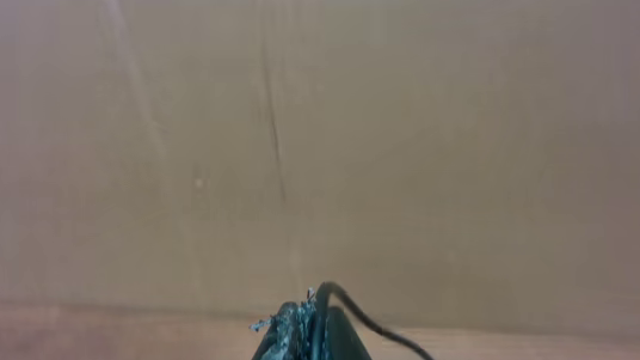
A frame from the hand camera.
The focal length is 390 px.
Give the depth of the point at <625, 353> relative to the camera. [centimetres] The point at <625, 353> sits about 43.7 centimeters away.
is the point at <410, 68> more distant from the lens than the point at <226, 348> No.
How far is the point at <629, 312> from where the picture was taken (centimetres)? Its depth is about 45.6 centimeters.
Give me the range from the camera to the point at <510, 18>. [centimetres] About 30.7 centimeters from the camera.
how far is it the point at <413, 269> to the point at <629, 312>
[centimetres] My estimate is 26.2 centimeters.
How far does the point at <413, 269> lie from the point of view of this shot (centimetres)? Roughly 46.7 centimeters.
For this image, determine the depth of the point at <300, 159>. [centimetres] 40.8 centimeters or so.
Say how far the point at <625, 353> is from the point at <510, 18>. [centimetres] ~40.4 centimeters
